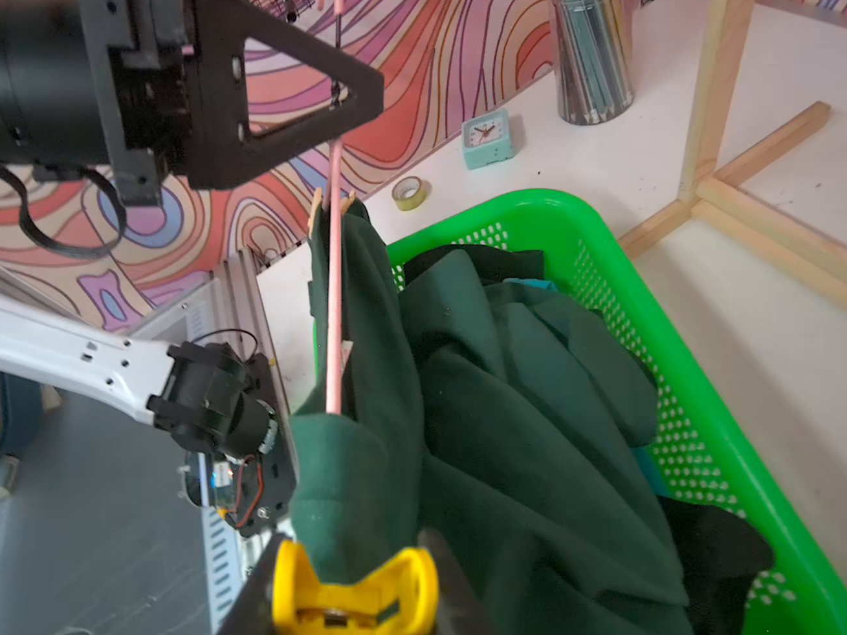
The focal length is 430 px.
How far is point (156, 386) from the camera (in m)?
0.386
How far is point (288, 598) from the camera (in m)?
0.063
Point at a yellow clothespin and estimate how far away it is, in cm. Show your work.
Position in the image: (363, 624)
Opposite edges: (271, 607), (436, 617)
Span in the image = √((436 - 271)² + (617 - 607)²) = 165 px
Real span ≈ 2.6 cm
Depth = focal length × real span / span in the image = 430 × 2.6 / 165 = 6.8 cm
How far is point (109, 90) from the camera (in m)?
0.133
